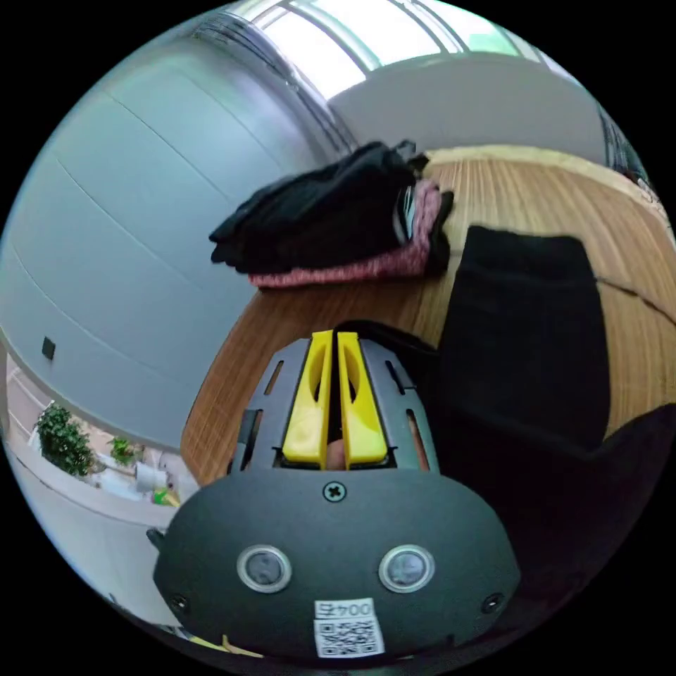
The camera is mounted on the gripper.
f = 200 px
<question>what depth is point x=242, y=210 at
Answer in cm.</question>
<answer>~44.8 cm</answer>
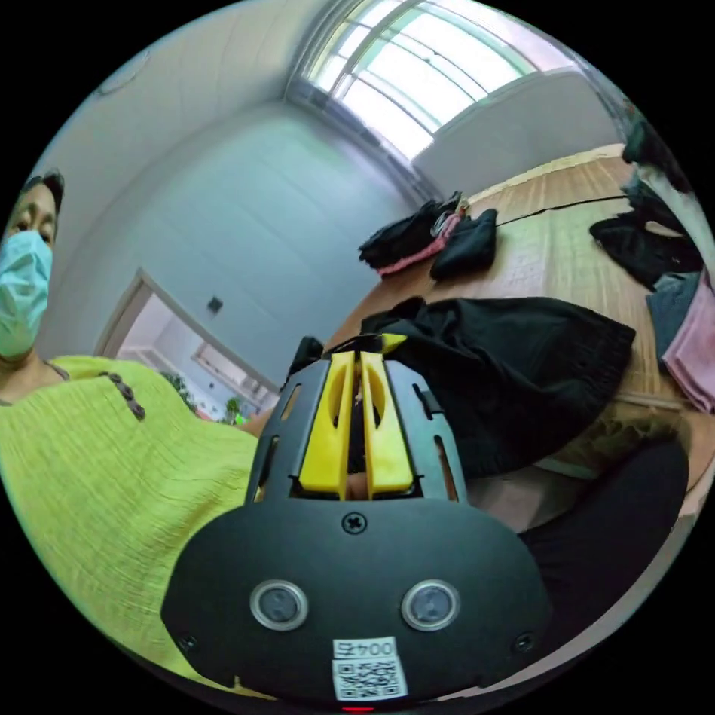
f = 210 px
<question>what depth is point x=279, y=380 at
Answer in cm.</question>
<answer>~189.4 cm</answer>
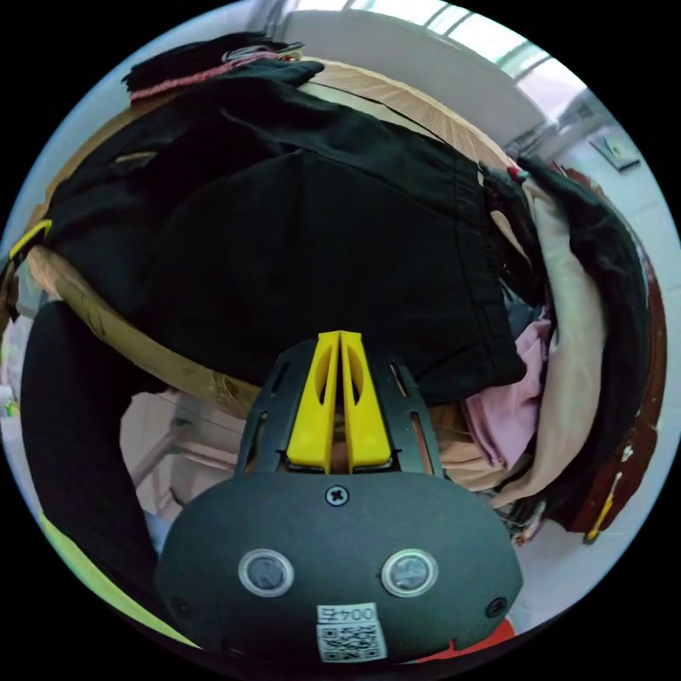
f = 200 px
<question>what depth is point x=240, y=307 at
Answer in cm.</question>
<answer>~16.0 cm</answer>
